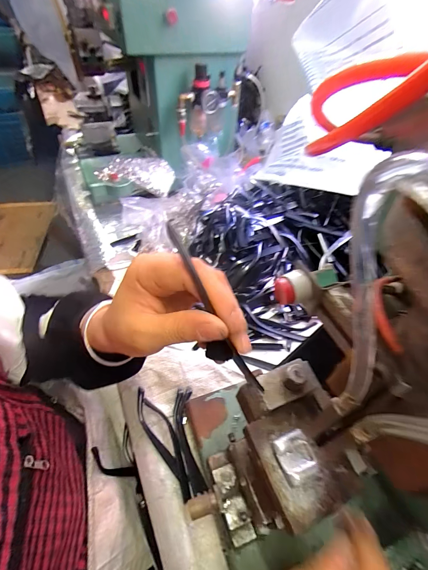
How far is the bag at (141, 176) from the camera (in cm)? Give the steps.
Edge pixels: (95, 172), (169, 192)
Real size ~ 20.9 cm
Size in the image = sqrt((169 - 95)**2 + (192 - 172)**2) = 77 px
Focal length ~ 280 px
Distance = focal length * real size / size in the image = 280 * 20.9 / 77 = 76.0 cm
